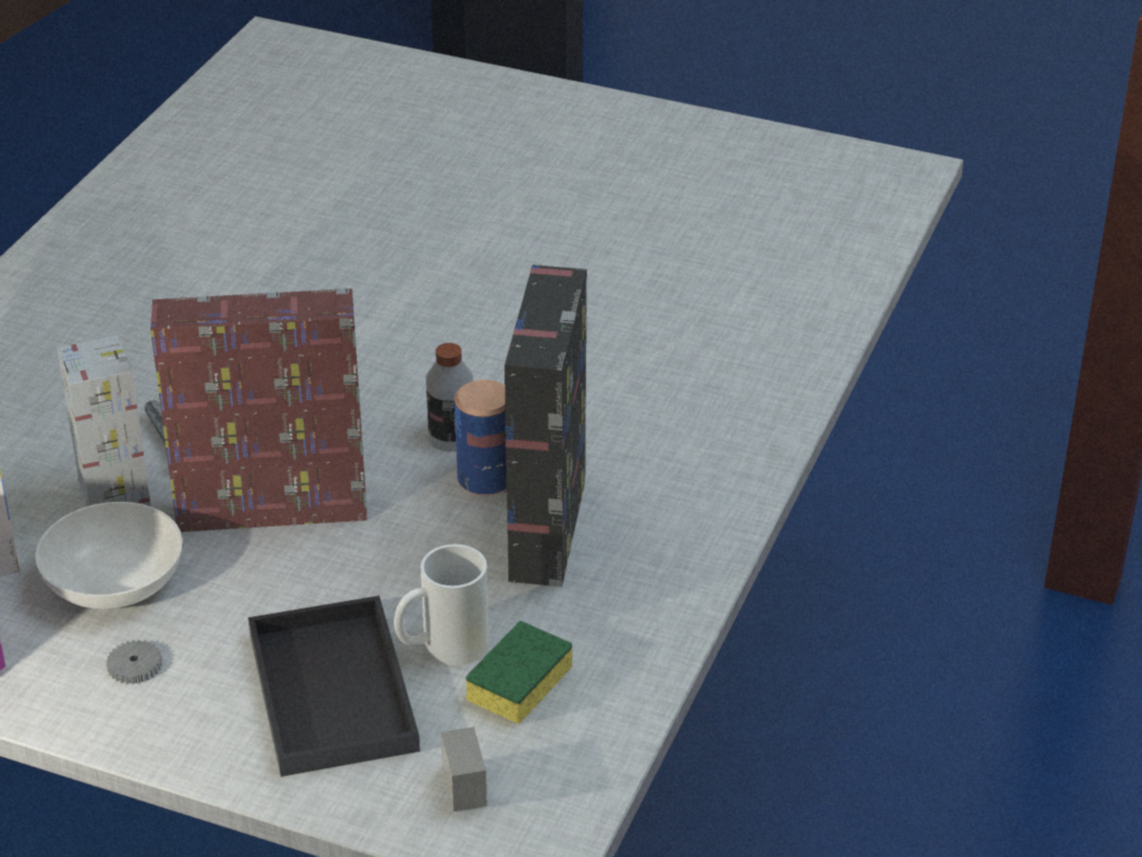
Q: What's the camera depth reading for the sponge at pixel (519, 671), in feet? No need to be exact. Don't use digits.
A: Eight feet
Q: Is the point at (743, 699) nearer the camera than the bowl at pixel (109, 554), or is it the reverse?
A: The bowl at pixel (109, 554)
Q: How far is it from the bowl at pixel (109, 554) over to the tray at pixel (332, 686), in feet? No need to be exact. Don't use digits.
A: One foot
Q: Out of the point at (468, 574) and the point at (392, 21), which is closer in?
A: The point at (468, 574)
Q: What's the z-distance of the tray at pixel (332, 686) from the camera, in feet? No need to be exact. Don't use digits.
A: Eight feet
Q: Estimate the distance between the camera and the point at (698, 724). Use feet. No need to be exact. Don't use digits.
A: Twelve feet
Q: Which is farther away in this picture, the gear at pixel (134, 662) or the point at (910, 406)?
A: The point at (910, 406)
